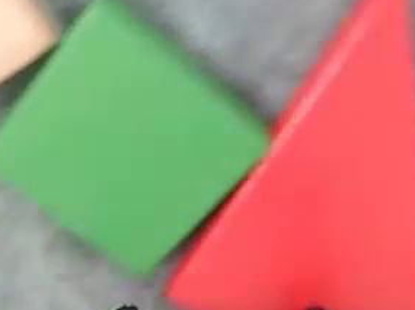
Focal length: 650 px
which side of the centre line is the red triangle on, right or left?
Right.

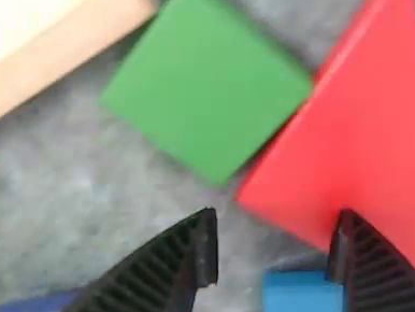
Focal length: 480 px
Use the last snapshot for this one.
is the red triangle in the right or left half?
Right.

